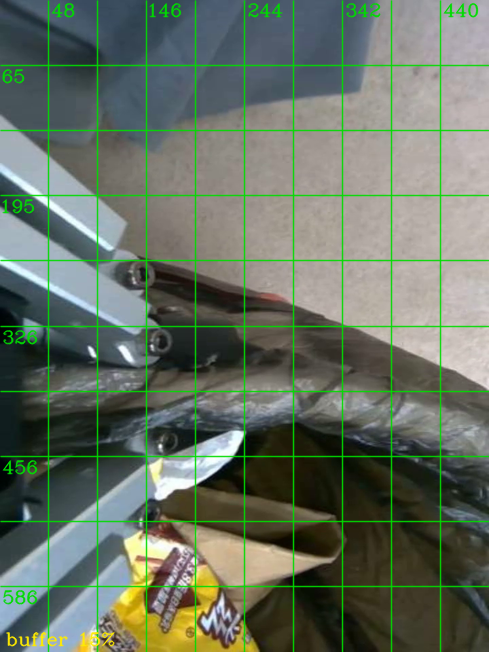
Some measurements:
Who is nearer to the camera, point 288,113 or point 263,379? point 263,379
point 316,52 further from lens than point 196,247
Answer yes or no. no
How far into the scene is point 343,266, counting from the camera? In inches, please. 18 inches
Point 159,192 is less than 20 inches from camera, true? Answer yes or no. yes
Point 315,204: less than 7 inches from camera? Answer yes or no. no
